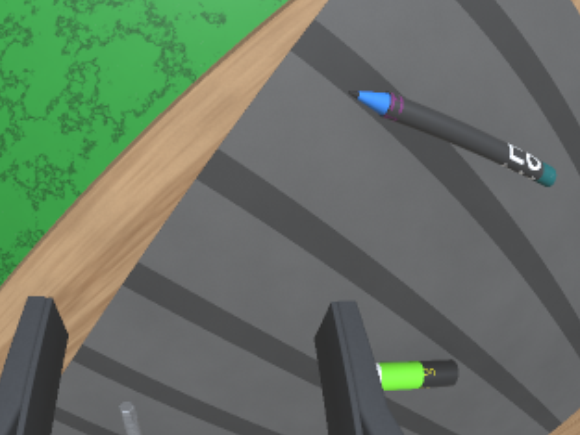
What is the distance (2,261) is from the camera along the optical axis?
86.1cm

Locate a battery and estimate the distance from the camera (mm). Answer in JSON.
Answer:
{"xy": [417, 374], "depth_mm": 193}

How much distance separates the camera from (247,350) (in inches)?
7.26

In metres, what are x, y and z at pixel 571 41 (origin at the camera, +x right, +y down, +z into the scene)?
(0.125, -0.076, 0.144)

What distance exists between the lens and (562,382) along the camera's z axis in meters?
0.248

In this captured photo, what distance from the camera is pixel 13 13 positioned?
2.098 feet

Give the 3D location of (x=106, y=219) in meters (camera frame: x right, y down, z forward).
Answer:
(-0.068, 0.000, 0.146)

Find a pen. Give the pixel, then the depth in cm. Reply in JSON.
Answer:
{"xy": [456, 134], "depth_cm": 14.4}

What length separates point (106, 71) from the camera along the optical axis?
2.413 ft

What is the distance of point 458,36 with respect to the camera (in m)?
0.138

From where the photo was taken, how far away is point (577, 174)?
0.173m

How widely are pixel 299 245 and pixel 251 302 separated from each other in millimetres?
33

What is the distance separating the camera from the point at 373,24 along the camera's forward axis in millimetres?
133
